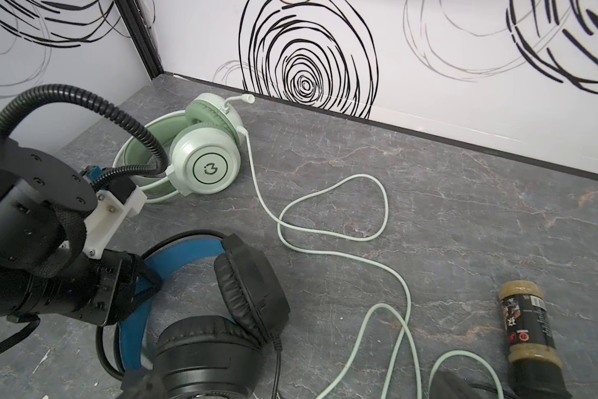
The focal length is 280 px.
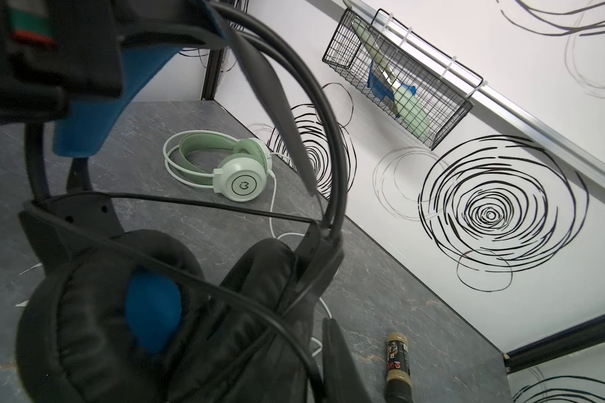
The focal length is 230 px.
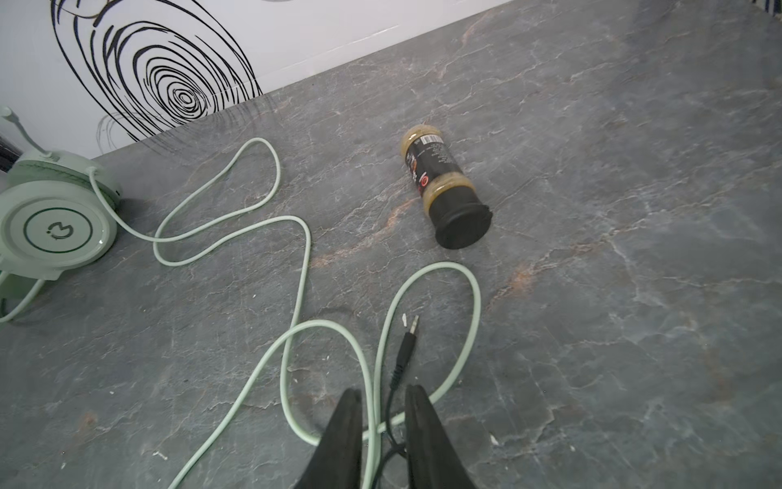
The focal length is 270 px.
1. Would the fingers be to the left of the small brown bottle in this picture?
yes
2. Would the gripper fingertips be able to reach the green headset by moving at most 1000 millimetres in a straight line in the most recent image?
yes
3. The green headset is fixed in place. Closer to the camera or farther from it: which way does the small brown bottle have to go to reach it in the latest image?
farther
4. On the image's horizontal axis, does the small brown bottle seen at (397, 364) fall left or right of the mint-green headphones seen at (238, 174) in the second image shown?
right
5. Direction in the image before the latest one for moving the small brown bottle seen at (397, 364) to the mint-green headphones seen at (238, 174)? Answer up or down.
up
